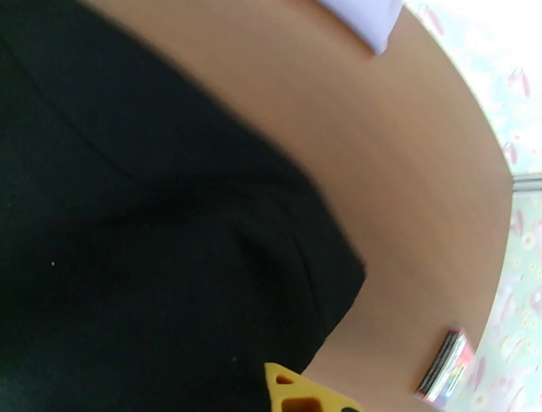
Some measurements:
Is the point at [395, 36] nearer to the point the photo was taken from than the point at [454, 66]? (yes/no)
yes

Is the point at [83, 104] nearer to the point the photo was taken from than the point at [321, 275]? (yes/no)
yes

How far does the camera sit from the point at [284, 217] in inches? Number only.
6.7

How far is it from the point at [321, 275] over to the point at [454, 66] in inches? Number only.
15.3

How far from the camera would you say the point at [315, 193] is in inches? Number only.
7.4

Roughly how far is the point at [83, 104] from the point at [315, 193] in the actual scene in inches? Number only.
6.1

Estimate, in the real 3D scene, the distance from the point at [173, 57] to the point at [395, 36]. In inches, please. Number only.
9.8

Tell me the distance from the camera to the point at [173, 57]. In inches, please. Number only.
6.0

